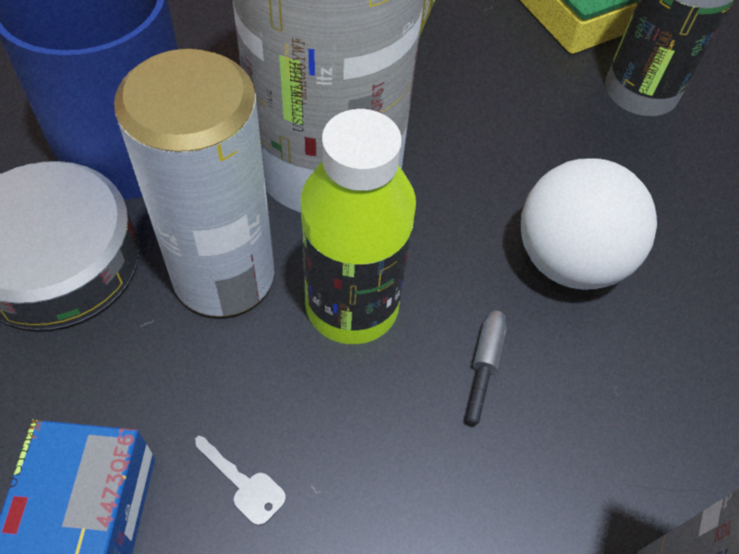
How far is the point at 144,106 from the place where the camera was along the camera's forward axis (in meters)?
0.281

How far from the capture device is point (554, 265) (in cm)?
37.3

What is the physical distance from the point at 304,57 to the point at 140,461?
18.7cm

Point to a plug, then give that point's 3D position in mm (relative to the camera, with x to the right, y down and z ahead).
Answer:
[486, 361], at (57, 41, 368)

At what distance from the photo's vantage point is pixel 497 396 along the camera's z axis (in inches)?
14.64

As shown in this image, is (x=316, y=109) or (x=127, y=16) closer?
(x=316, y=109)

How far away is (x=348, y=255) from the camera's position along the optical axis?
1.031ft

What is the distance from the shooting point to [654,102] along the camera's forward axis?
467mm

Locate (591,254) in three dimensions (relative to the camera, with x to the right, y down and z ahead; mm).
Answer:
(106, -11, 360)

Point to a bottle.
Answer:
[356,228]

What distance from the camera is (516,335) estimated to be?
1.280 feet

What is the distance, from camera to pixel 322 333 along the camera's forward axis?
384 mm

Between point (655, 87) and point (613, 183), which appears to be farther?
point (655, 87)

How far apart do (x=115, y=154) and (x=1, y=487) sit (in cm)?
17.0

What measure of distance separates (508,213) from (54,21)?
0.266 m

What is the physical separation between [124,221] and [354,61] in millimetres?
141

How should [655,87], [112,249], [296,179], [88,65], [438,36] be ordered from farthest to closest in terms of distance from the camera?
[438,36] > [655,87] > [296,179] > [112,249] > [88,65]

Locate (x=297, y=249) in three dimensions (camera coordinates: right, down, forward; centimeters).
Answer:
(-3.9, -1.5, 41.2)

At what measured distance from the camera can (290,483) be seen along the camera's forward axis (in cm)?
34.5
